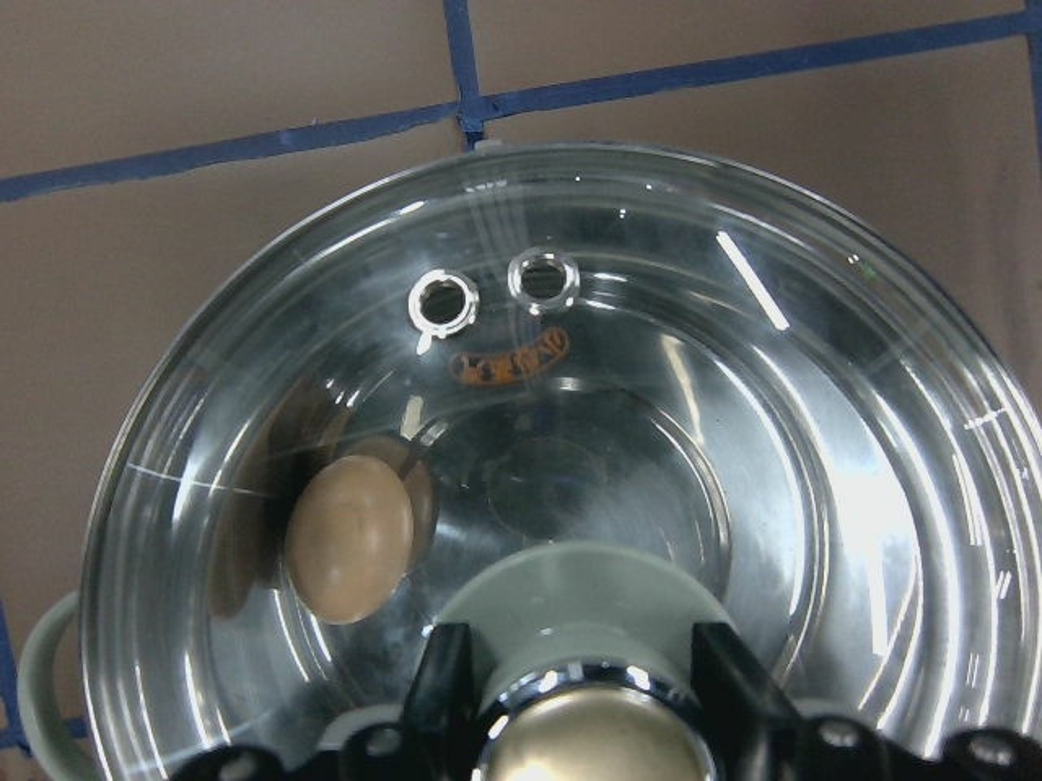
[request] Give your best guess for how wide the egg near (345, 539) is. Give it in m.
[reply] 0.041 m
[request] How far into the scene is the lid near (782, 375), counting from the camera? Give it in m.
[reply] 0.237 m
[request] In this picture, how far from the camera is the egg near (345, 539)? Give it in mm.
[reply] 247 mm
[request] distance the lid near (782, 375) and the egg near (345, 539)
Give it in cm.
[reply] 15.0 cm
